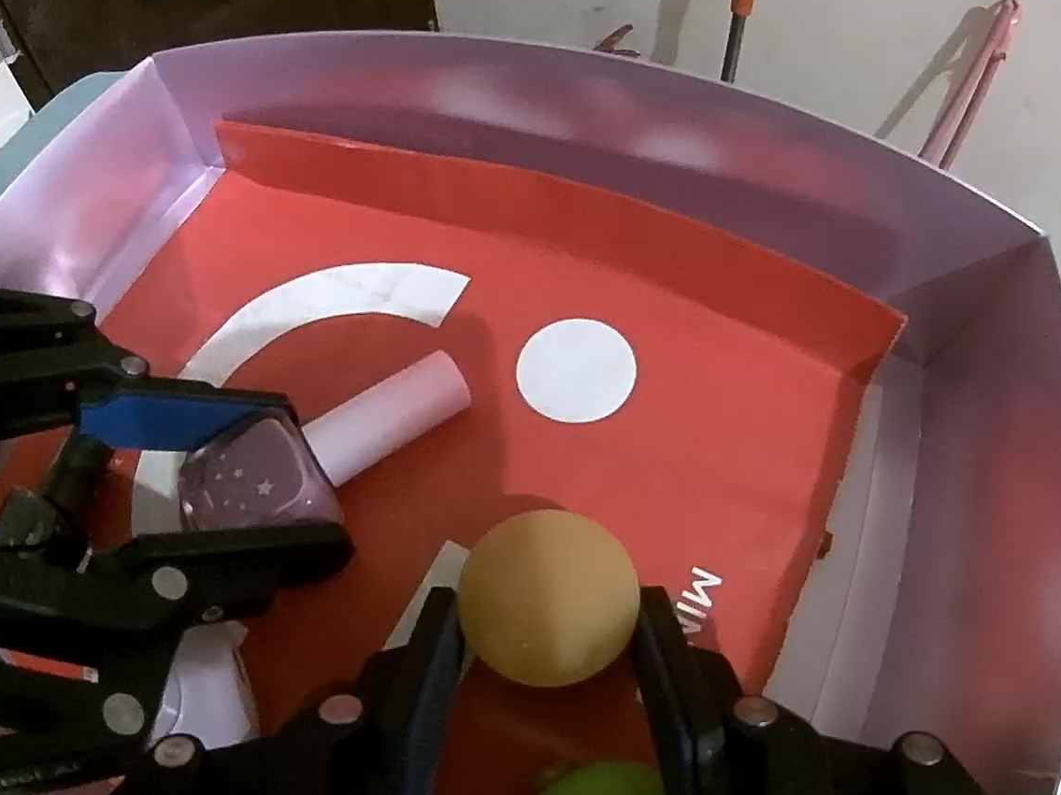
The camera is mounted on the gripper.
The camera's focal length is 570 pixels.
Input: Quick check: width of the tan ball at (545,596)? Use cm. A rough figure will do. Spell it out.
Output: Four centimetres.
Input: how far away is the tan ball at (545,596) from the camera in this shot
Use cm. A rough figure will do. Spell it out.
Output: Eleven centimetres.
